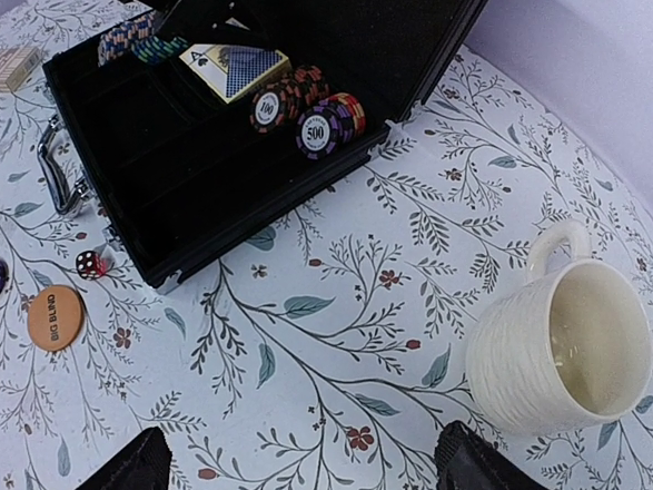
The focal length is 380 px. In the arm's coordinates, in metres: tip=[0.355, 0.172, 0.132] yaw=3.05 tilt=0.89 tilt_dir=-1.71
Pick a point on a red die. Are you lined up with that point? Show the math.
Red die: at (90, 266)
Where the gripper would land if it went straight down: (293, 435)
Gap right in the picture ≈ -0.138 m
Gap up in the picture ≈ 0.103 m
Picture right, in the arm's axes = (cos(yaw), sin(yaw)) = (cos(3.05), sin(3.05)) = (-0.996, 0.091)
Picture up, in the arm's axes = (-sin(yaw), cos(yaw)) = (-0.091, -0.996)
Move = gap right · picture right + gap up · picture up = -0.138 · (-0.996, 0.091) + 0.103 · (-0.091, -0.996) = (0.128, -0.115) m
Target = tip + move = (0.355, 0.172) + (0.128, -0.115) = (0.483, 0.057) m
Length of the move = √(0.128² + (-0.115)²) = 0.172 m
Lined up (within 0.02 m)? 0.172 ≥ 0.02, so no
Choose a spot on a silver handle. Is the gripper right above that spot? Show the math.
Silver handle: at (68, 201)
Where the gripper would land if it went straight down: (293, 435)
Gap right in the picture ≈ -0.169 m
Gap up in the picture ≈ 0.154 m
Picture right, in the arm's axes = (cos(yaw), sin(yaw)) = (cos(3.05), sin(3.05)) = (-0.996, 0.091)
Picture up, in the arm's axes = (-sin(yaw), cos(yaw)) = (-0.091, -0.996)
Move = gap right · picture right + gap up · picture up = -0.169 · (-0.996, 0.091) + 0.154 · (-0.091, -0.996) = (0.154, -0.169) m
Target = tip + move = (0.355, 0.172) + (0.154, -0.169) = (0.509, 0.003) m
Length of the move = √(0.154² + (-0.169)²) = 0.229 m
Lined up (within 0.02 m)? 0.229 ≥ 0.02, so no
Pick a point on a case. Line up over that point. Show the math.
Case: at (187, 180)
Where the gripper would land if it went straight down: (293, 435)
Gap right in the picture ≈ -0.071 m
Gap up in the picture ≈ 0.161 m
Picture right, in the arm's axes = (cos(yaw), sin(yaw)) = (cos(3.05), sin(3.05)) = (-0.996, 0.091)
Picture up, in the arm's axes = (-sin(yaw), cos(yaw)) = (-0.091, -0.996)
Move = gap right · picture right + gap up · picture up = -0.071 · (-0.996, 0.091) + 0.161 · (-0.091, -0.996) = (0.056, -0.167) m
Target = tip + move = (0.355, 0.172) + (0.056, -0.167) = (0.411, 0.005) m
Length of the move = √(0.056² + (-0.167)²) = 0.176 m
Lined up before the move (within 0.02 m)? 0.176 ≥ 0.02, so no
